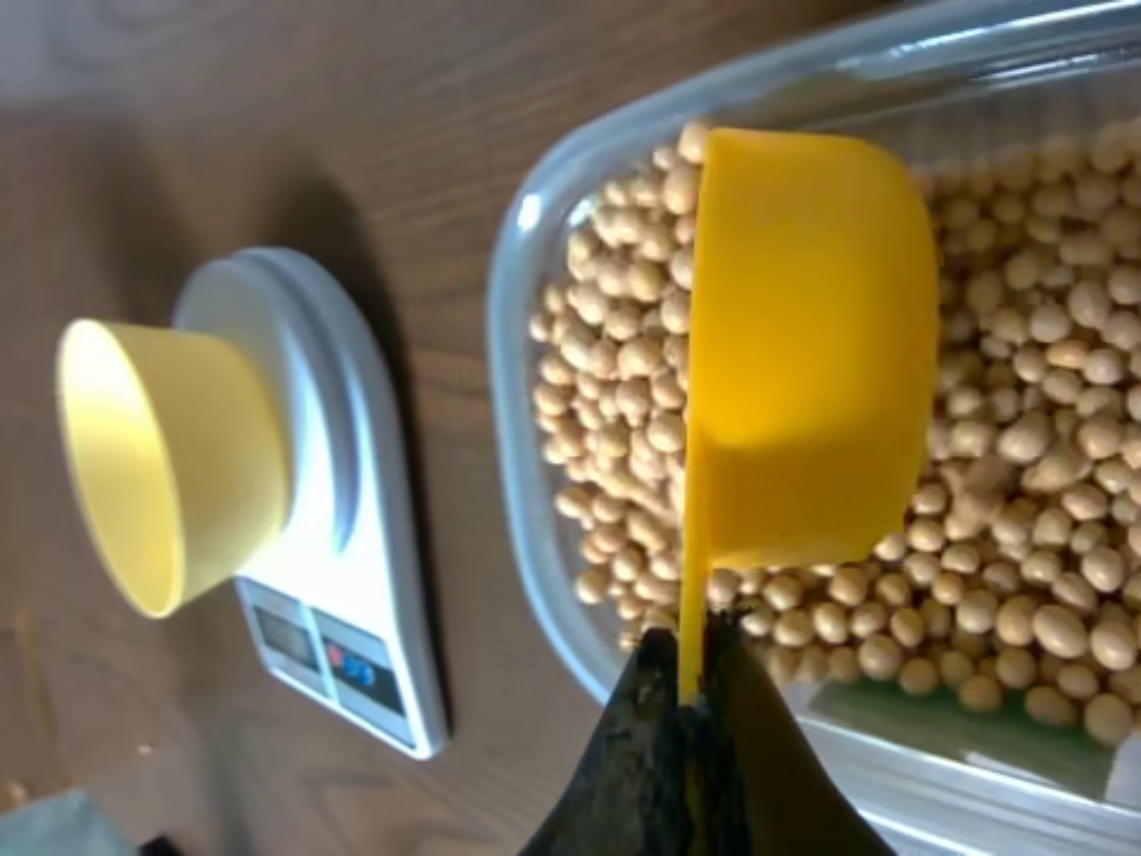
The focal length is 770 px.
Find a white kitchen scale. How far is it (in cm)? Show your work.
Position in the image: (329, 583)
Opposite edges: (257, 247), (372, 733)
Apparent size = √((372 - 257)² + (733 - 247)²) = 499 px
True size ≈ 22.3 cm
Distance from the camera = focal length × true size / apparent size = 770 × 22.3 / 499 = 34.4 cm
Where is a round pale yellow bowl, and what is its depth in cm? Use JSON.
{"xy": [169, 424], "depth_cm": 26.6}
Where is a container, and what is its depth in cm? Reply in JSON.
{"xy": [952, 79], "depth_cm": 10.4}
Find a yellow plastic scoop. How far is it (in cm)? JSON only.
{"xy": [814, 296], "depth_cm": 9.4}
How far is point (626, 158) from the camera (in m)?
0.135
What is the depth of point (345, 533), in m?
0.311
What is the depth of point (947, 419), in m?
0.130
